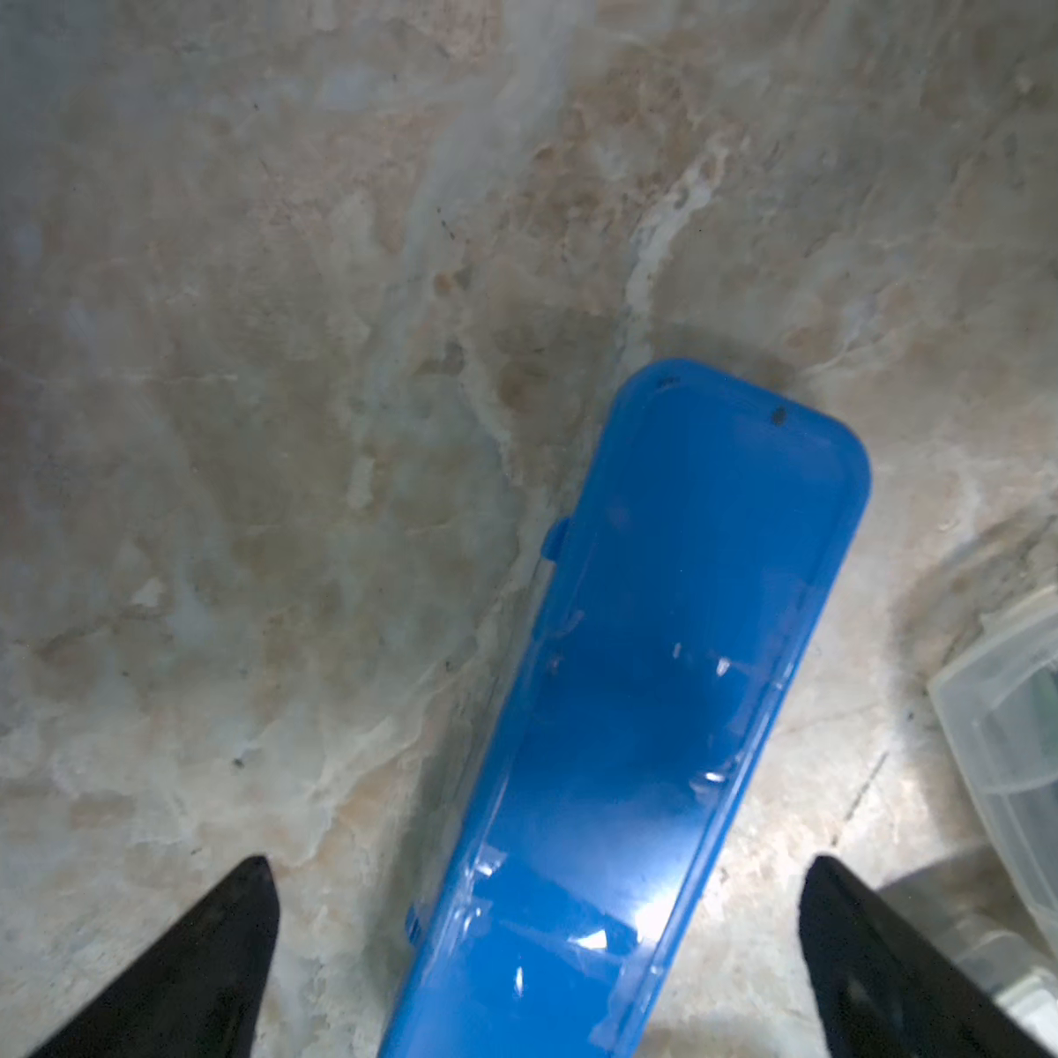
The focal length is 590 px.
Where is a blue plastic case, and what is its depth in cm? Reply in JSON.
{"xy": [698, 553], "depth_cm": 11.7}
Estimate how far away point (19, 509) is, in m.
0.132
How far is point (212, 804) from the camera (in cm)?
13.9
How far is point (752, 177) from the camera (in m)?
0.119
